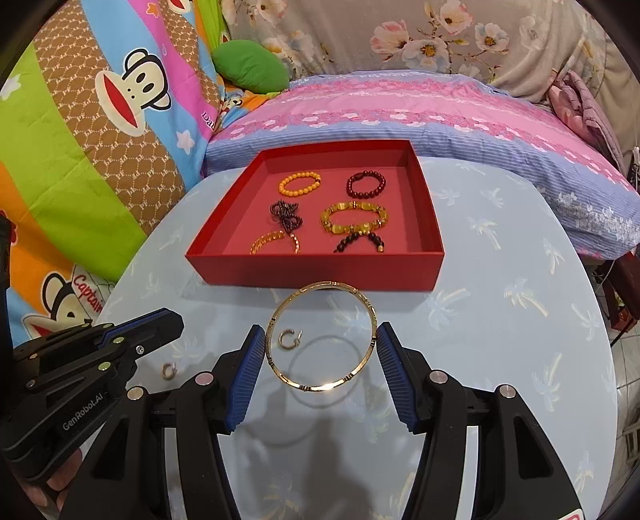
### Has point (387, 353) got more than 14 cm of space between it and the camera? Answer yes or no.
no

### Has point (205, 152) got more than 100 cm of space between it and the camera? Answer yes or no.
no

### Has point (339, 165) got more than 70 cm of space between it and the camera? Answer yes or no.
no

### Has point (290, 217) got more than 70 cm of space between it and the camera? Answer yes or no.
no

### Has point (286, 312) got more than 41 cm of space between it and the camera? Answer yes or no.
no

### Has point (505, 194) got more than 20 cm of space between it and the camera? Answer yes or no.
yes

